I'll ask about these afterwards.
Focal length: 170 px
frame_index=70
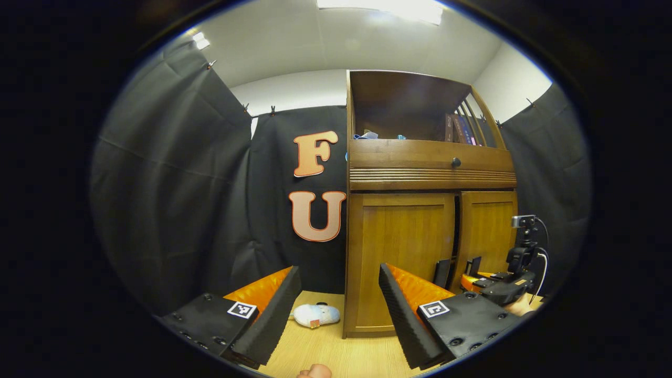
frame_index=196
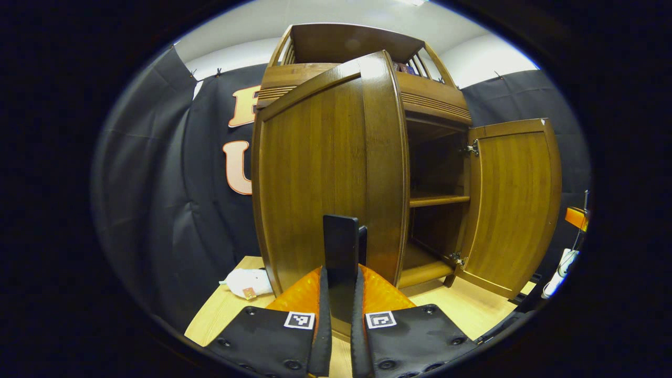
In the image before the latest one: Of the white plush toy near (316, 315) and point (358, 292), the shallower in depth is point (358, 292).
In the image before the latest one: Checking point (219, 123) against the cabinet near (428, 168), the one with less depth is the cabinet near (428, 168).
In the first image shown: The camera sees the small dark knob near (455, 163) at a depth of 349 millimeters.
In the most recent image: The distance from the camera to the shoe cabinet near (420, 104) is 320 millimeters.
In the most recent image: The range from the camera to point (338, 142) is 188 millimeters.
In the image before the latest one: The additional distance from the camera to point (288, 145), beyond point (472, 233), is 702 millimeters.
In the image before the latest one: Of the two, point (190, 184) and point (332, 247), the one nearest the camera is point (190, 184).
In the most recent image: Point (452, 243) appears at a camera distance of 441 millimeters.
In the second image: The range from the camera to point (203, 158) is 718 millimeters.
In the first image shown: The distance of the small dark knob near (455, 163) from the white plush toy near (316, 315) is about 740 millimeters.
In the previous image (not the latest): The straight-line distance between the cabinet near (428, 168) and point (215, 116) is 1013 millimeters.
